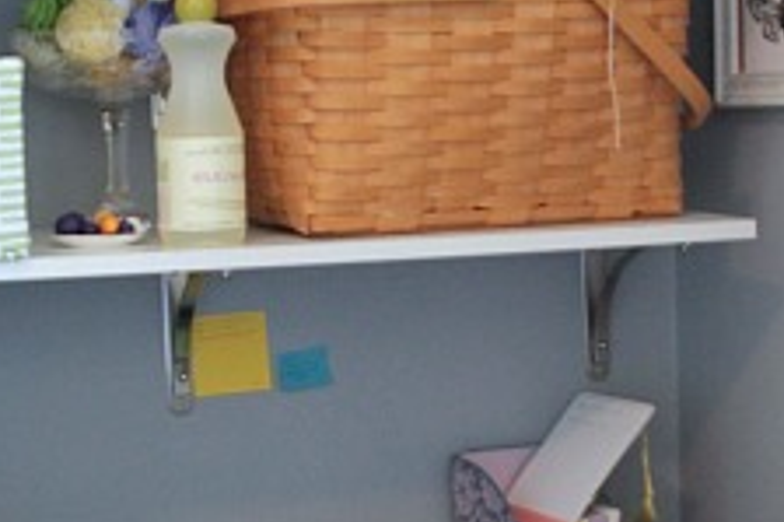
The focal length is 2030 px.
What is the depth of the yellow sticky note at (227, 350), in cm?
224.8
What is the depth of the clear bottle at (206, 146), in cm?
193.8
